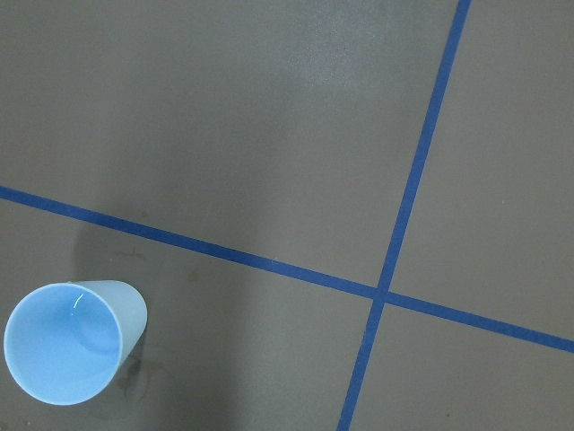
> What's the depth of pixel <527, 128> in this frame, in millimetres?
343 mm or so.
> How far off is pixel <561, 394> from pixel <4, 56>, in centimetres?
About 54.3 cm apart.
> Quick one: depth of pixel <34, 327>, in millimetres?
About 306 mm.
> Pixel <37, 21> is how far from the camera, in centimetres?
The depth is 33.8 cm.
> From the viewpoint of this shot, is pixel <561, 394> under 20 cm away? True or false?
false
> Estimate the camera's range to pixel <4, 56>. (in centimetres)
33.8 cm.
